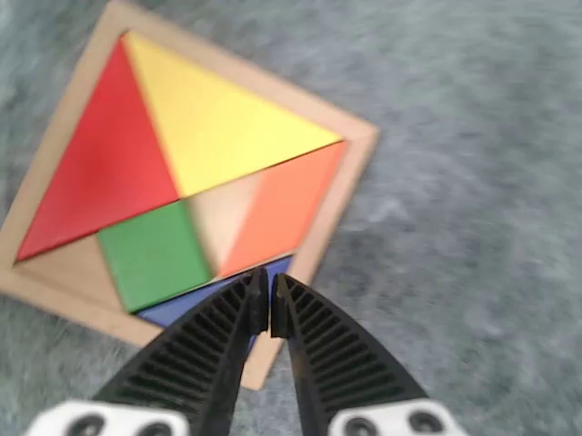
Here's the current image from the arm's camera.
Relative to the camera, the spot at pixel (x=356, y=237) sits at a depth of 18.6 centimetres.
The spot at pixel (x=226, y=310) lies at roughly 11.0 centimetres from the camera.
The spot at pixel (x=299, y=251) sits 18.0 centimetres from the camera.
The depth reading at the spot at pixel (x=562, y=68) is 19.5 centimetres.
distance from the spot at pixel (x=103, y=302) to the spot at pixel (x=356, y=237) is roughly 11.3 centimetres
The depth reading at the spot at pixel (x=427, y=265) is 18.9 centimetres.
